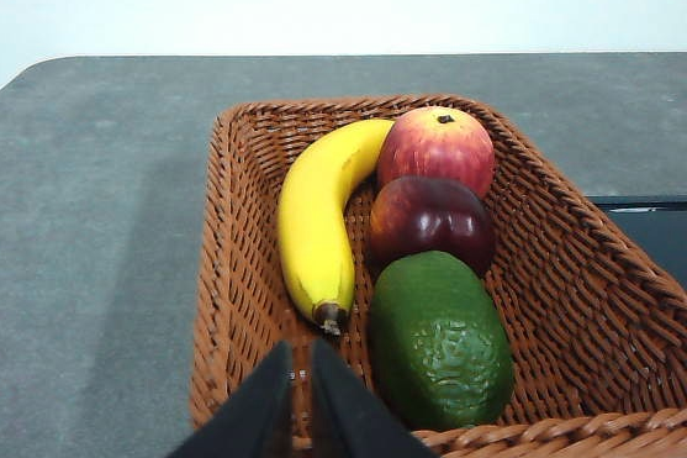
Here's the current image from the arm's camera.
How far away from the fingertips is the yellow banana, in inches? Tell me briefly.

Approximately 6 inches.

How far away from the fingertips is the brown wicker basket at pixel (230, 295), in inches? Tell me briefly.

Approximately 4 inches.

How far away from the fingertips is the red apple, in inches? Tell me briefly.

Approximately 9 inches.

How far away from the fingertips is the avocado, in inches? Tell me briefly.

Approximately 4 inches.

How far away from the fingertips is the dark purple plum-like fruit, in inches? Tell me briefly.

Approximately 6 inches.

